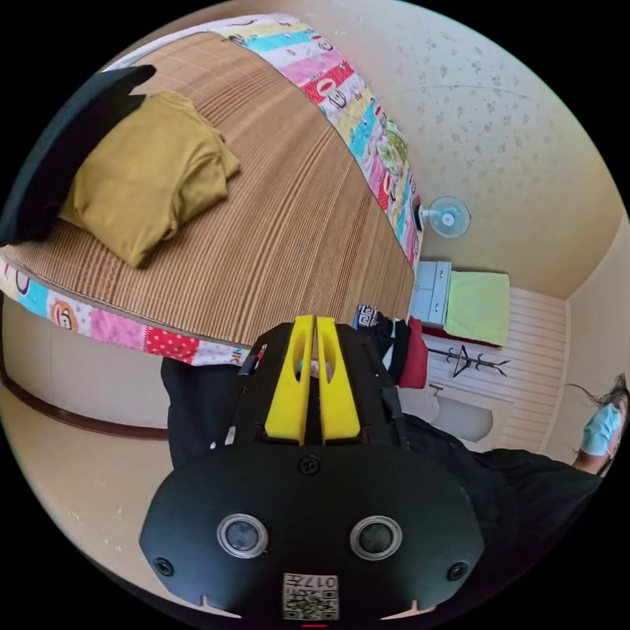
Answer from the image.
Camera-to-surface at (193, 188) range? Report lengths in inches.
10.0

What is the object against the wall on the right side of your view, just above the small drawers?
It is an electric fan.

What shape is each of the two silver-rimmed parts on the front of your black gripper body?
Round

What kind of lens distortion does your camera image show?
Strong fisheye distortion

